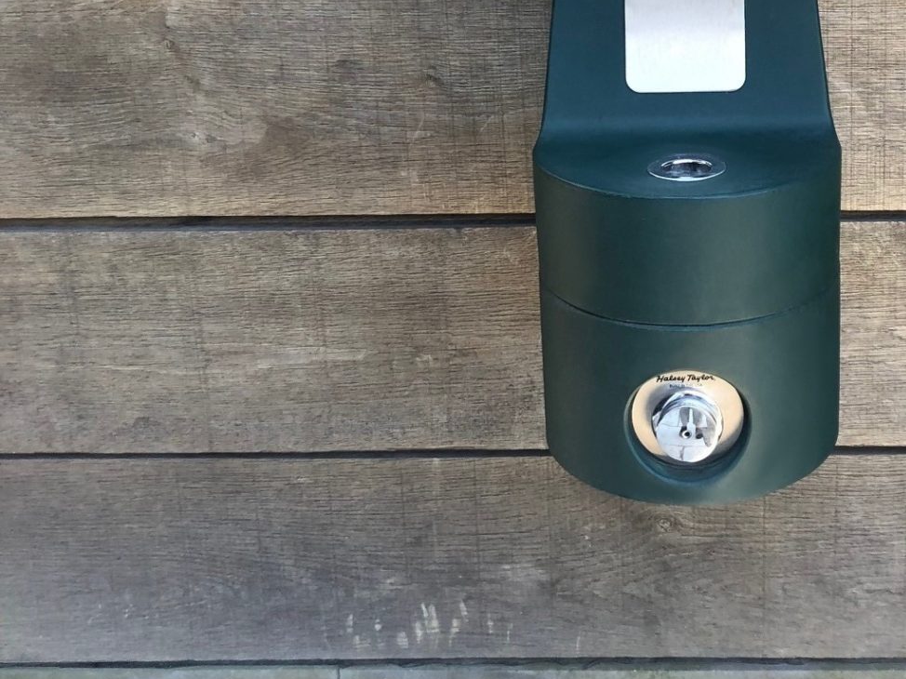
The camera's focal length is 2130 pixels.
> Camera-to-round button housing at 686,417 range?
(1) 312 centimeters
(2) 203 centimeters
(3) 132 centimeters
(2) 203 centimeters
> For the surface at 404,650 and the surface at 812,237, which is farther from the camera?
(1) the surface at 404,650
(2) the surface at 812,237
(1) the surface at 404,650
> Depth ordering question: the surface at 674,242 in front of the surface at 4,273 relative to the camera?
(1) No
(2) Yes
(2) Yes
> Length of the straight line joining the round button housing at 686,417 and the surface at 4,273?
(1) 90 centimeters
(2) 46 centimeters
(1) 90 centimeters
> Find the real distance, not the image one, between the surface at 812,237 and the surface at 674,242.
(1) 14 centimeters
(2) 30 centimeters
(1) 14 centimeters
